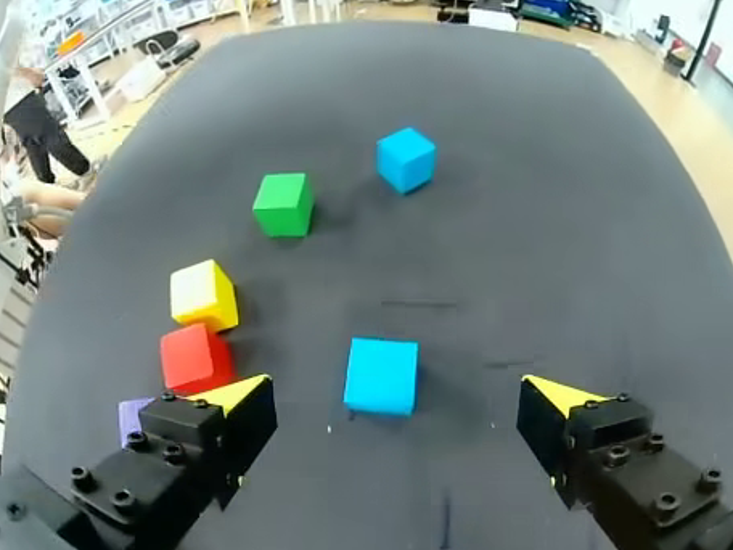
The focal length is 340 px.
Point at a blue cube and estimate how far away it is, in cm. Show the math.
Location: (383, 365)
Edges: (347, 373), (415, 379)
Span in the image = √((415 - 347)² + (379 - 373)²) = 68 px
Real span ≈ 3.0 cm
Depth = focal length × real span / span in the image = 340 × 3.0 / 68 = 15.0 cm
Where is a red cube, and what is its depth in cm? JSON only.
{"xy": [193, 352], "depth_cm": 14.0}
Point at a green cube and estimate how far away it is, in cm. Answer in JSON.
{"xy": [282, 208], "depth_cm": 19.3}
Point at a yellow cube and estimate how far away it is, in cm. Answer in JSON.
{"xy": [200, 288], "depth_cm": 15.9}
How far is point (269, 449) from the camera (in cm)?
14.5
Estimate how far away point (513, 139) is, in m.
0.281
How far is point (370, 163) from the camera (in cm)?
25.6
